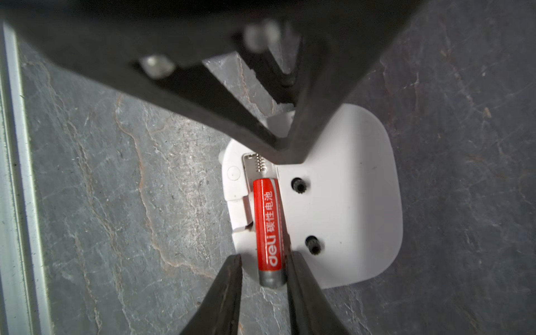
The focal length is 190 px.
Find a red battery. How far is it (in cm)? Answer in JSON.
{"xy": [268, 217], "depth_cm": 9.7}
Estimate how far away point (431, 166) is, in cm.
12.9
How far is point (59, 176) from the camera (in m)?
0.145
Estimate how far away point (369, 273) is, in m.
0.101
